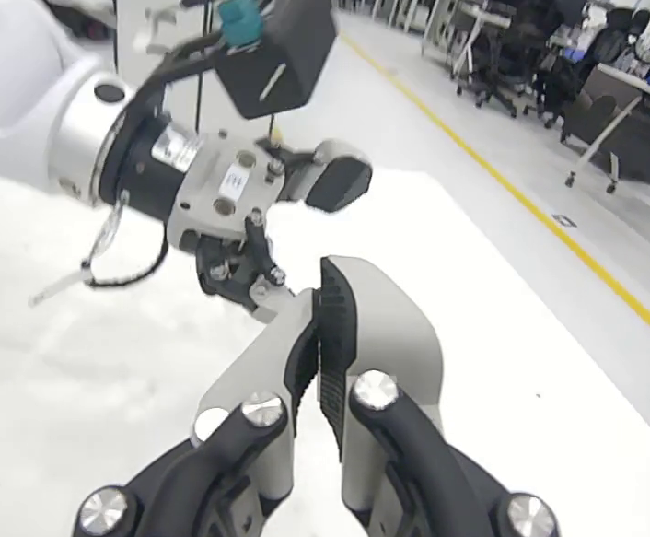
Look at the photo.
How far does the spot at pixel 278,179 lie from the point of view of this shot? 10.5 in
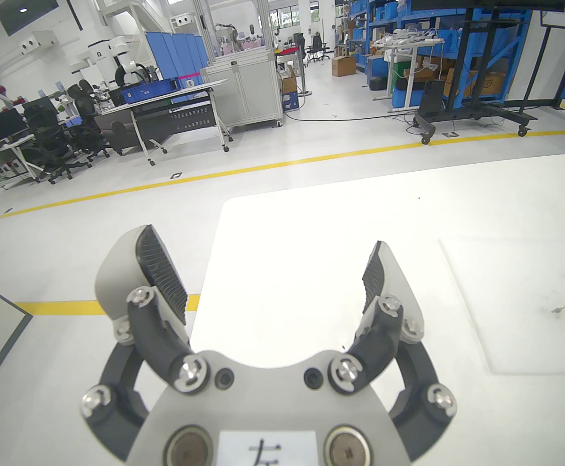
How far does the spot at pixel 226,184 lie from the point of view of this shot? 81.6 in
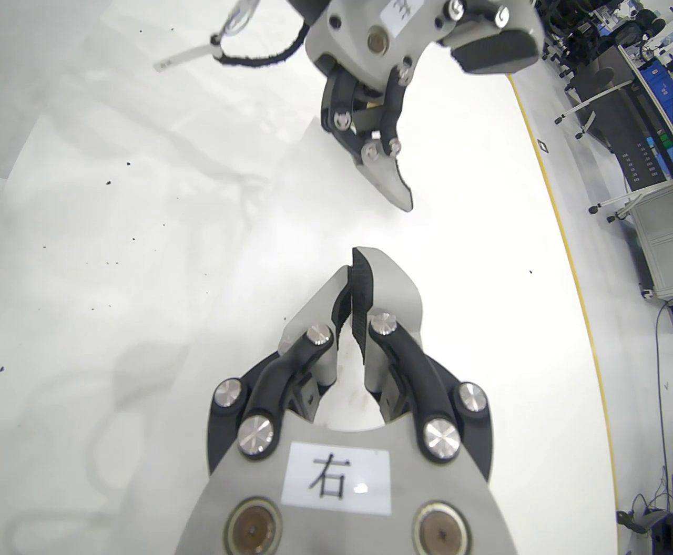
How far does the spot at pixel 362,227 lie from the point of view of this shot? 9.2 in
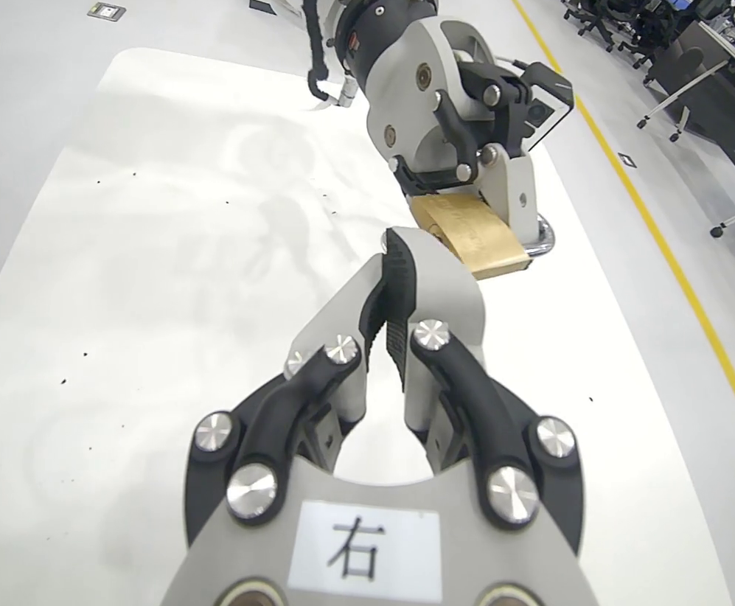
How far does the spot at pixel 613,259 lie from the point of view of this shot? 64.6 in
